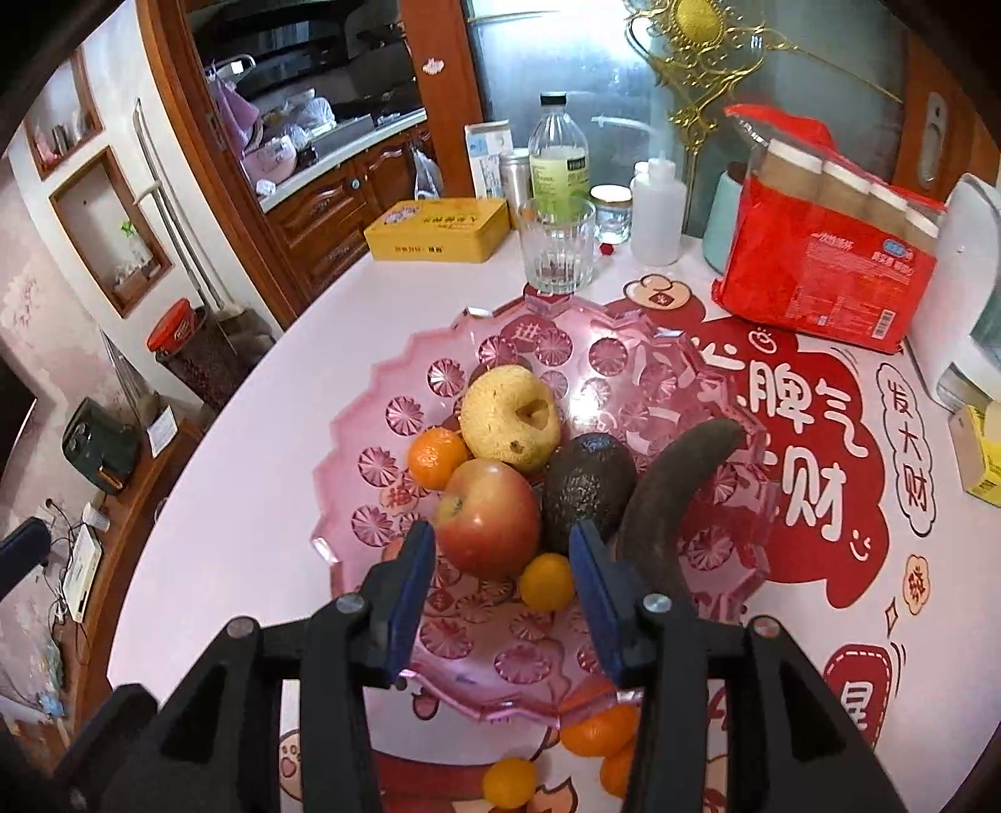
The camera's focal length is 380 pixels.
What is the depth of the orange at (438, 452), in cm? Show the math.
Physical span ≈ 4.0 cm
Edge pixels: (414, 480), (456, 433)
Apparent span = √((456 - 414)² + (480 - 433)²) = 63 px
Depth = focal length · physical span / apparent span = 380 · 4.0 / 63 = 24.1 cm
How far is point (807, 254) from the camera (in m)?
0.243
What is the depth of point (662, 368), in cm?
25.2
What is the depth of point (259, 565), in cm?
26.2
